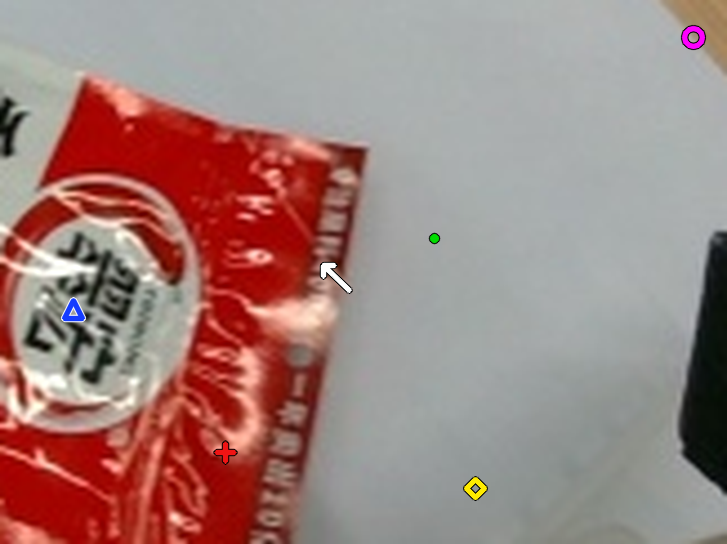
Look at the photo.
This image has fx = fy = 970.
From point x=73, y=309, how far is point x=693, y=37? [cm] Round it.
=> Approx. 36 cm
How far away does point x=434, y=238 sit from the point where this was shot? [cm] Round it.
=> Approx. 36 cm
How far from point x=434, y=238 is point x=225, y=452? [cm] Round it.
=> Approx. 12 cm
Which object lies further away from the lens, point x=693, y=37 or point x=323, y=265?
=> Point x=693, y=37
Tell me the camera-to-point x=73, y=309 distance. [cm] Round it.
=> Approx. 28 cm
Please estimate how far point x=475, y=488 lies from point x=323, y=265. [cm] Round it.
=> Approx. 9 cm
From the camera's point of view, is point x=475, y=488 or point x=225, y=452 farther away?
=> Point x=475, y=488
